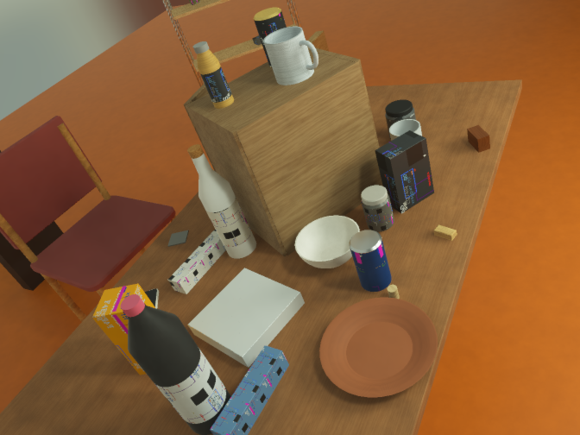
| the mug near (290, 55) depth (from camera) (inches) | 42.3 |
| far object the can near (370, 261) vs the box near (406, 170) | box |
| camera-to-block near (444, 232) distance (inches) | 43.3 |
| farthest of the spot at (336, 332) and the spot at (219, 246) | spot at (219, 246) |
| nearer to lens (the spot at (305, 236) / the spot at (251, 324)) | spot at (251, 324) |
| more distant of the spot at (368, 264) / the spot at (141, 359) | spot at (368, 264) |
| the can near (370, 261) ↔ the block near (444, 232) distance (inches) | 8.6 |
